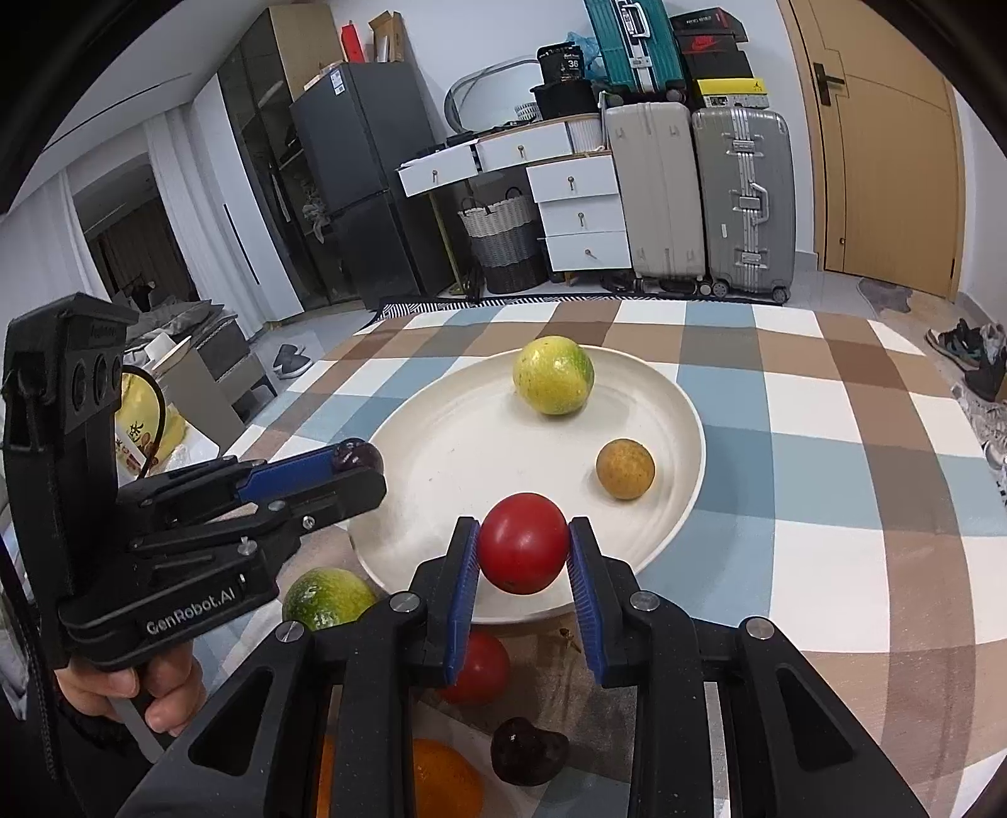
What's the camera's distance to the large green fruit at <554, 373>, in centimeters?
21.5

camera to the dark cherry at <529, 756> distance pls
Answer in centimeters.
9.3

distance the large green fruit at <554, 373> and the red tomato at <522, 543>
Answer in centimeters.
13.1

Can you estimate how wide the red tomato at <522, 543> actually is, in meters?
0.026

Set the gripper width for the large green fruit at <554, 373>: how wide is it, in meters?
0.049

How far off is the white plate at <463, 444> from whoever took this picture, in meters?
0.247

